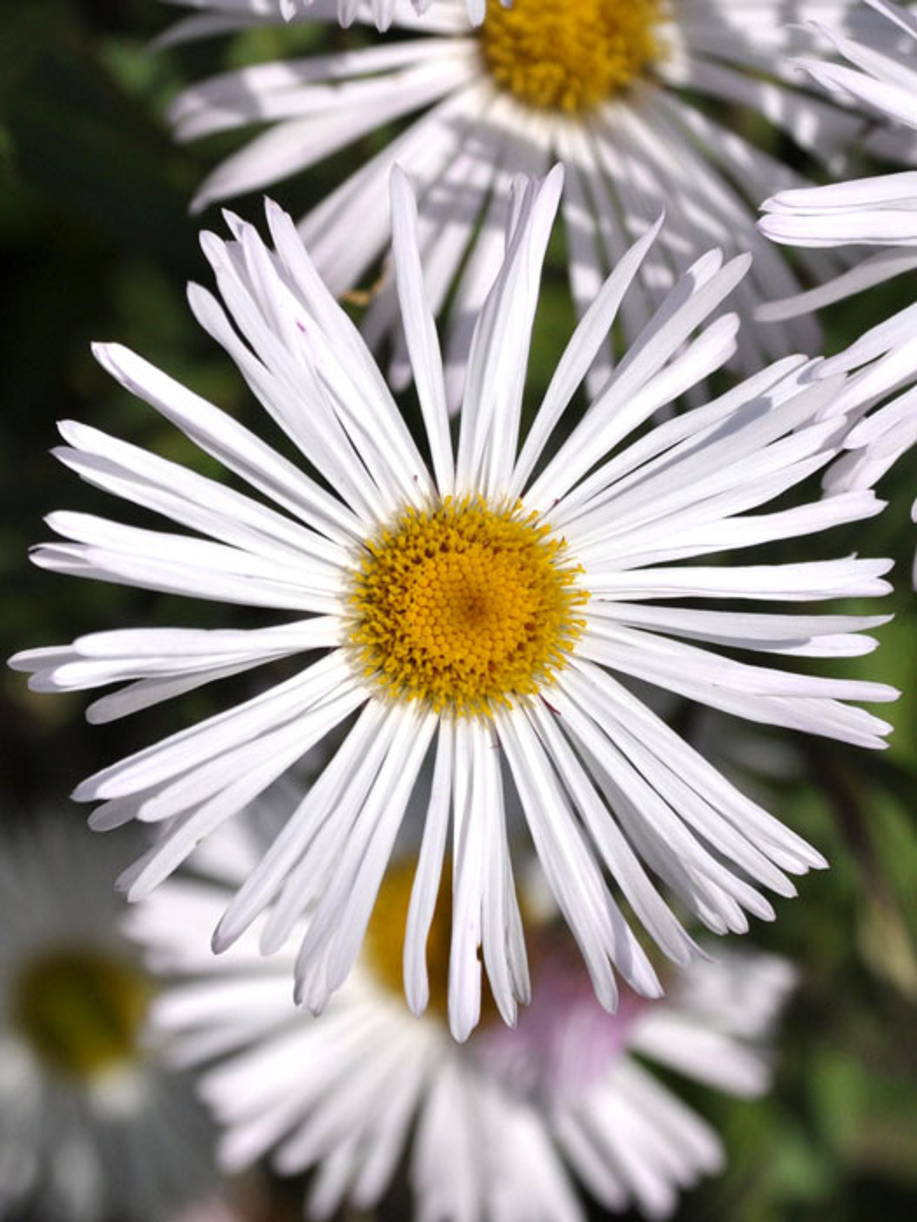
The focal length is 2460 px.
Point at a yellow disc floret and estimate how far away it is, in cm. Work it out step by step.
Location: (465, 606)
Edges: (353, 624), (584, 590)
Span in pixels = √((584 − 353)² + (624 − 590)²) = 233 px
Actual span ≈ 1.2 cm
Depth = focal length × actual span / span in pixels = 2460 × 1.2 / 233 = 12.7 cm
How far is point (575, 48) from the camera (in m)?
0.136
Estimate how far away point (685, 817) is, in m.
0.118
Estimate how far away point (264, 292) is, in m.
0.112
